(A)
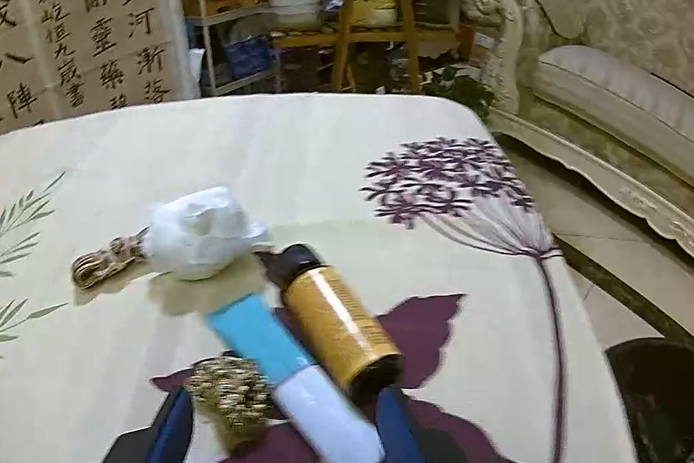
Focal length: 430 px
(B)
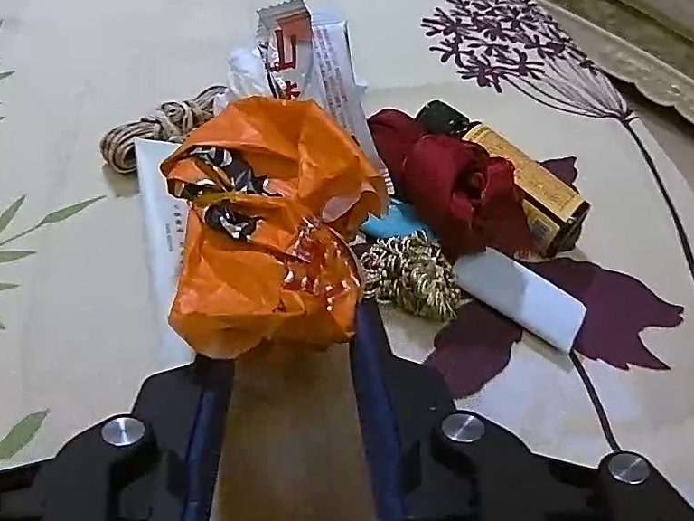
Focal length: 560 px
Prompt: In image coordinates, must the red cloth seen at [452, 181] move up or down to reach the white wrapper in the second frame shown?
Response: up

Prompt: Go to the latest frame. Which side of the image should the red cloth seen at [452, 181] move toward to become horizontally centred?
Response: left

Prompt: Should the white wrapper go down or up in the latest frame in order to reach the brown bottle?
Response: down

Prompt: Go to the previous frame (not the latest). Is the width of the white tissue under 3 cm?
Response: no

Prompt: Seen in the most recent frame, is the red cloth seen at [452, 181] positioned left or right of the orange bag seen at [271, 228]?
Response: right

